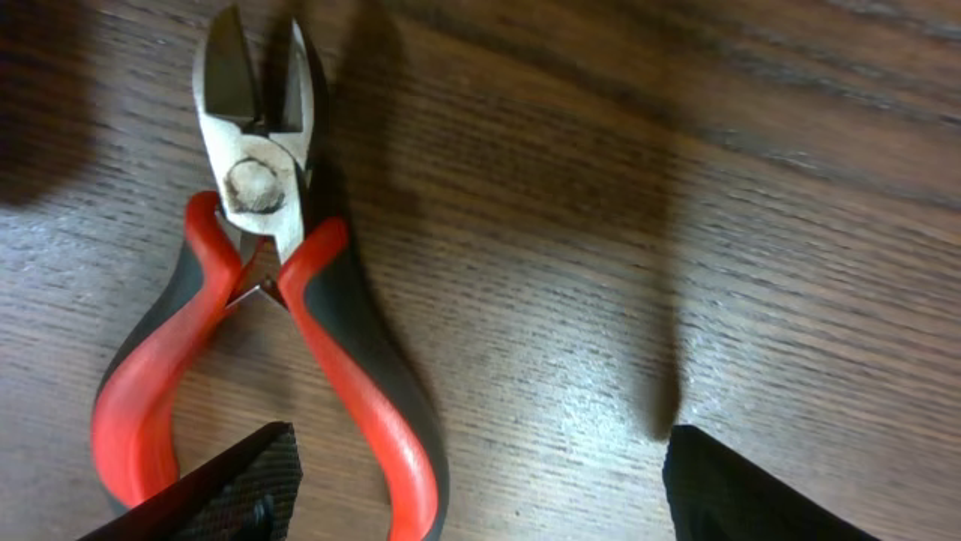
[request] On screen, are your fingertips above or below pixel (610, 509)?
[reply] above
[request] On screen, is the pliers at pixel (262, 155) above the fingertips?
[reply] yes
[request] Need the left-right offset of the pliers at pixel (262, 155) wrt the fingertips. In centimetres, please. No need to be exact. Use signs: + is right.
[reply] -3
